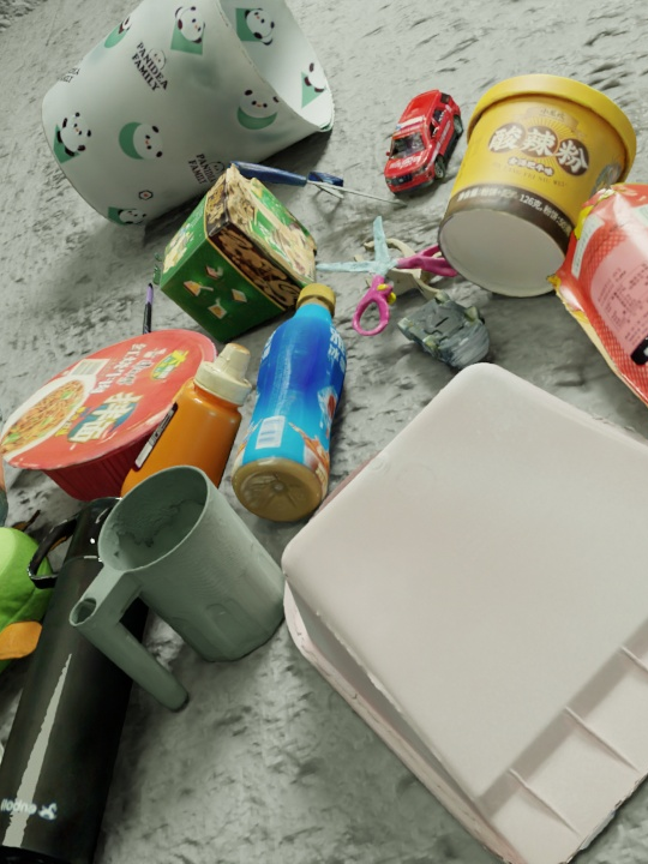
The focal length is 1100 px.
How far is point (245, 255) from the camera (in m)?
0.924
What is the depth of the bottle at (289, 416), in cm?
81.0
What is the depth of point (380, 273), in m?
0.836
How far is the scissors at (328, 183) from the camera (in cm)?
101.1
